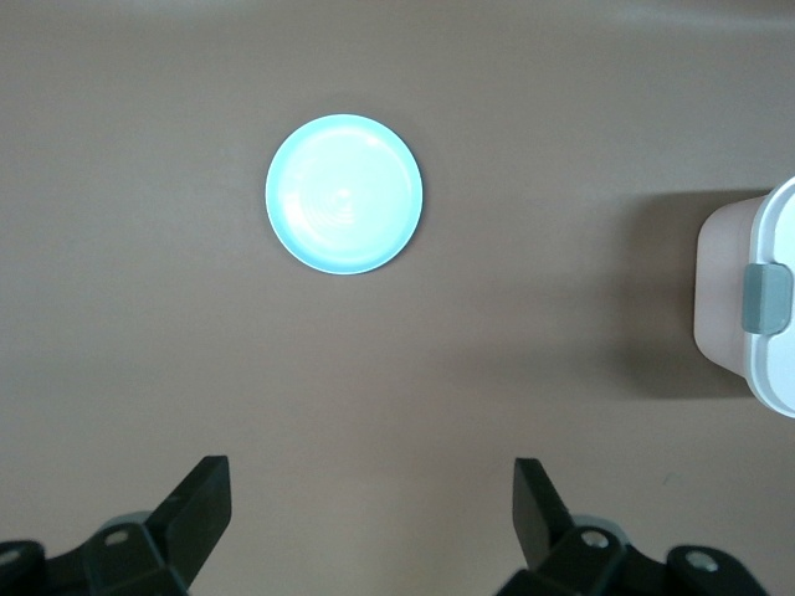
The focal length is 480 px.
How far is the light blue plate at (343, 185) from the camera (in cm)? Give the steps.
True span ≈ 18.5 cm
Opposite edges: (343, 114), (343, 273)
Span in the image = 273 − 114 = 159 px
Distance = focal length × true span ÷ span in the image = 480 × 18.5 ÷ 159 = 55.8 cm
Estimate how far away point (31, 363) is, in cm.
61.5
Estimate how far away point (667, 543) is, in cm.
63.6
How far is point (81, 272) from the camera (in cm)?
60.0
